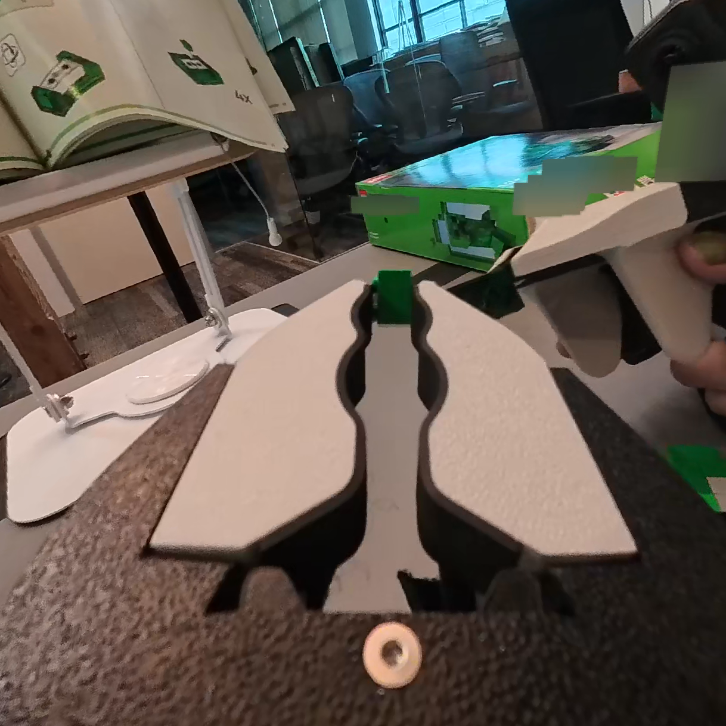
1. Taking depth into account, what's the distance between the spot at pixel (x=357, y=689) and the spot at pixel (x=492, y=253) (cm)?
38.3
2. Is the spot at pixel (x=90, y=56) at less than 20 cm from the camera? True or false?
False.
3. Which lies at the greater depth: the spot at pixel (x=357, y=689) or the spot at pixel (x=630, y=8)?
spot at pixel (x=630, y=8)
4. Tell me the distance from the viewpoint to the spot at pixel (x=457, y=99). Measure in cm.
336.2
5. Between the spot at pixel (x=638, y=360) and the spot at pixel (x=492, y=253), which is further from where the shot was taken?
spot at pixel (x=492, y=253)
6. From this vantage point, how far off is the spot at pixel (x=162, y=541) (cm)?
6.8
